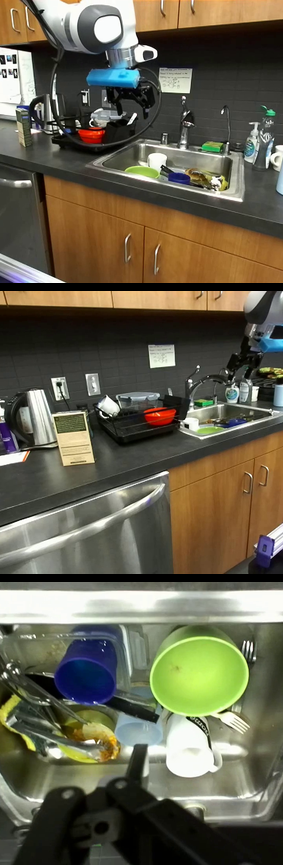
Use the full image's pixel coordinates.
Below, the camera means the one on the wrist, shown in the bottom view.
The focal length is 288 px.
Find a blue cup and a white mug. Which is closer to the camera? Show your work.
Blue cup: pixel (89, 668), depth: about 41.9 cm
White mug: pixel (190, 750), depth: about 52.6 cm
Compare the depths: 41.9 < 52.6
Answer: blue cup
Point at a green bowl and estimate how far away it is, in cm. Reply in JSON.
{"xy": [199, 676], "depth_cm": 47.8}
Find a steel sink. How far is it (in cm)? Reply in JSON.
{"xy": [197, 608], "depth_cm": 30.2}
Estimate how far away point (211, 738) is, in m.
0.63
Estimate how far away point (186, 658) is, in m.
0.45
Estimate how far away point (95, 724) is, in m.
0.54
